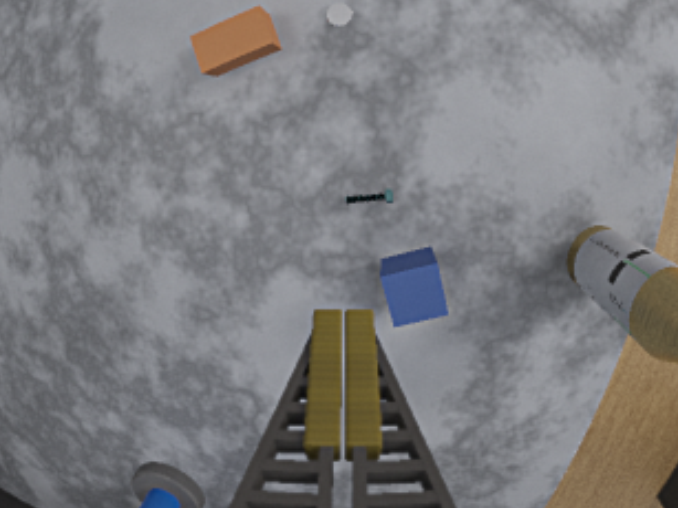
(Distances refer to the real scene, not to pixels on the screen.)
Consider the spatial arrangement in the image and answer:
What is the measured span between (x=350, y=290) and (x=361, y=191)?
0.257ft

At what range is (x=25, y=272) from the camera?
0.37 m

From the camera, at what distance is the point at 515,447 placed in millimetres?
368

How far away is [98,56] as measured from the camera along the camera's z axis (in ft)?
0.97

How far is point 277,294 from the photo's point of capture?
341mm

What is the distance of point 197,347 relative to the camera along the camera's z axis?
0.37 meters

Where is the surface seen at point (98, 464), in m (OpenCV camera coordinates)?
(-0.306, 0.272, 0.443)

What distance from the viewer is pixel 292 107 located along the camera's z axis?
0.30 m

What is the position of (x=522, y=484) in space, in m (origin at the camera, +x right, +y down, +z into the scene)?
(0.194, 0.247, 0.384)

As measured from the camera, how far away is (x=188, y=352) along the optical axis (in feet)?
1.21

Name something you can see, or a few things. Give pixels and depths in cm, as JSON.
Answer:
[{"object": "bolt", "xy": [372, 197], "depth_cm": 30.4}, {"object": "bottle", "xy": [657, 303], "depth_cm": 18.9}, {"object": "block", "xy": [414, 286], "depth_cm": 28.6}, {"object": "coin", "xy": [339, 14], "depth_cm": 27.0}]

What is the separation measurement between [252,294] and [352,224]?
0.10 m

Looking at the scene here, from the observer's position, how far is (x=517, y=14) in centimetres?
25.8

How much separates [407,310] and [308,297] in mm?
86
